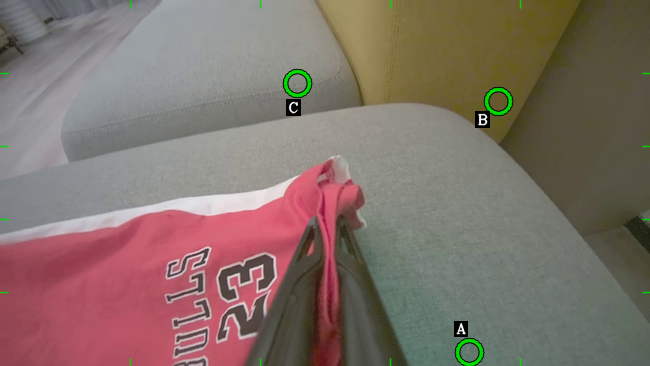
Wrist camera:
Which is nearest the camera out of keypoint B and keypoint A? Keypoint A.
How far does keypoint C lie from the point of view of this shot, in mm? Around 421mm.
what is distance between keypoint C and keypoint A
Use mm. Around 423mm.
